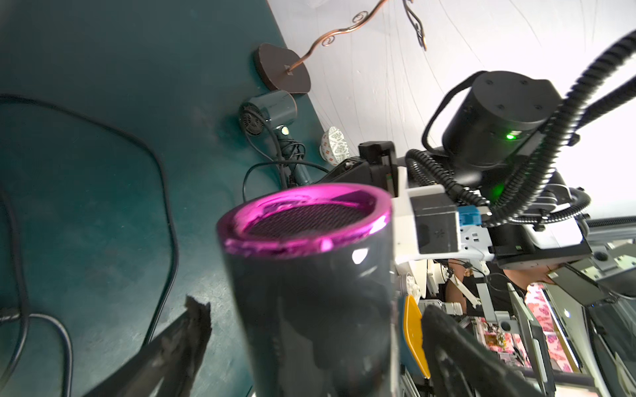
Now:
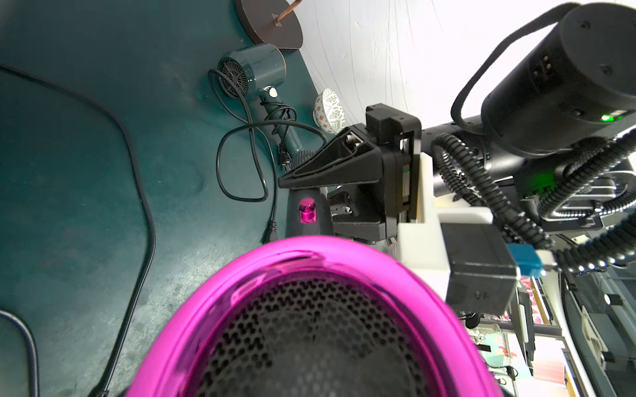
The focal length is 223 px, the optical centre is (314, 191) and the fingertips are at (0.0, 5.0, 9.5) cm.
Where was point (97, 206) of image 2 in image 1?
[133, 228]
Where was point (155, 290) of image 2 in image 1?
[175, 308]
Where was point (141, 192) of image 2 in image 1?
[169, 217]
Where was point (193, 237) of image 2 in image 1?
[210, 259]
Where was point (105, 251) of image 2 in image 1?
[136, 269]
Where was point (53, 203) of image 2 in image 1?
[100, 225]
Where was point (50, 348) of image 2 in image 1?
[83, 358]
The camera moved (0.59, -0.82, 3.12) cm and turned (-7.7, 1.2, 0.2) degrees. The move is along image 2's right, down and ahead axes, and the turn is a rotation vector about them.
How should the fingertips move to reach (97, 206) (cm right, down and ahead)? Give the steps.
In image 1: (133, 228)
Lens distortion: small
Corrected for the turn = (133, 228) rotated by (7.7, -1.2, -0.2) degrees = (128, 199)
Disparity in x = 128 - 97 = 31 px
Pixels from centre = 128 - 314 = -186 px
Depth = (focal length × move right - pixels from centre × move ahead) / disparity = (223 × 0.59 - (-186) × 3.12) / 31 = (131.57 - (-580.32)) / 31 = 711.89 / 31 = 23.0 cm
Right of the camera = (x - centre x) × depth / focal length = (97 - 314) × 23.0 / 223 = -22.4 cm
Down from the camera = (y - centre y) × depth / focal length = (206 - 191) × 23.0 / 223 = 1.5 cm
Offset = (right, down, depth) - fingertips = (-22.4, 1.5, 23.0) - (0.0, 5.0, 9.5) = (-22.4, -3.5, 13.5) cm
If I closed now, would that point be between the fingertips? no
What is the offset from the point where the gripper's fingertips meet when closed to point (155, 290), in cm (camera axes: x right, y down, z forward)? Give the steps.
In image 1: (175, 308)
Lens distortion: small
Corrected for the turn = (175, 308) rotated by (7.7, -1.2, -0.2) degrees = (177, 274)
Disparity in x = 177 - 155 = 22 px
Pixels from centre = 177 - 314 = -137 px
Depth = (focal length × move right - pixels from centre × move ahead) / disparity = (223 × 0.59 - (-137) × 3.12) / 22 = (131.57 - (-427.44)) / 22 = 559.01 / 22 = 25.4 cm
Right of the camera ≈ -18.2 cm
Down from the camera ≈ 10.6 cm
Offset = (right, down, depth) - fingertips = (-18.2, 10.6, 25.4) - (0.0, 5.0, 9.5) = (-18.2, 5.6, 15.9) cm
If I closed now, would that point be between the fingertips? no
